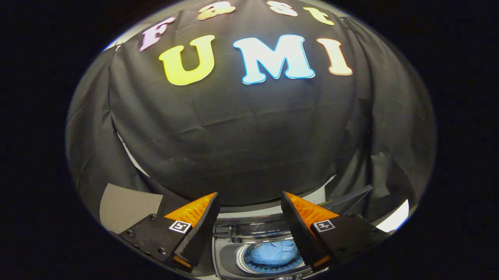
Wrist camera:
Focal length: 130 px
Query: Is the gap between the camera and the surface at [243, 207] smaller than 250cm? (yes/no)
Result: Yes
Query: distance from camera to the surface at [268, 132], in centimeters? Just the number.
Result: 67.4
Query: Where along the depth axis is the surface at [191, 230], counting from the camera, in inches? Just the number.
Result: 2.5
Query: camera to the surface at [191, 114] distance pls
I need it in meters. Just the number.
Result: 0.597
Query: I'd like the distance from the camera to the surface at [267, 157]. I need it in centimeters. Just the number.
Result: 75.8
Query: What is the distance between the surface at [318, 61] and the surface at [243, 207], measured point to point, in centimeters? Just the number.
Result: 135.7
